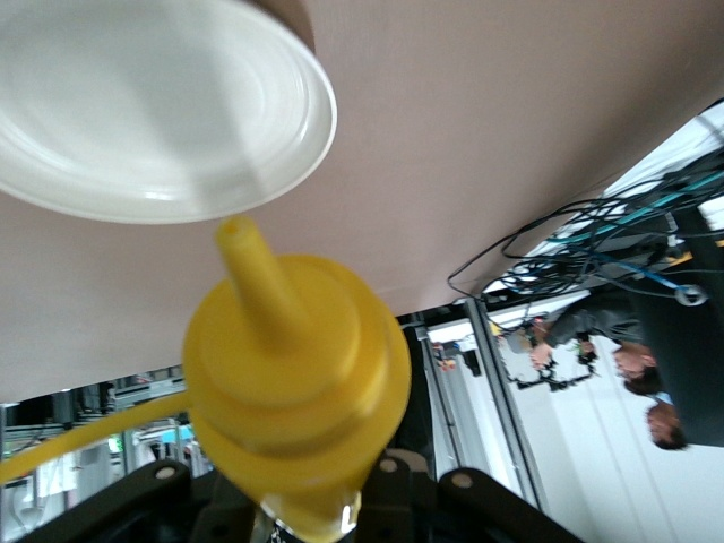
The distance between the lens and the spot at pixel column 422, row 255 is 666 millimeters.
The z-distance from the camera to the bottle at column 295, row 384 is 71 millimeters.
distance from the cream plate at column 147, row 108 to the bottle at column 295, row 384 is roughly 253 millimeters
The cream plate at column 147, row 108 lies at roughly 260 millimeters from the camera.
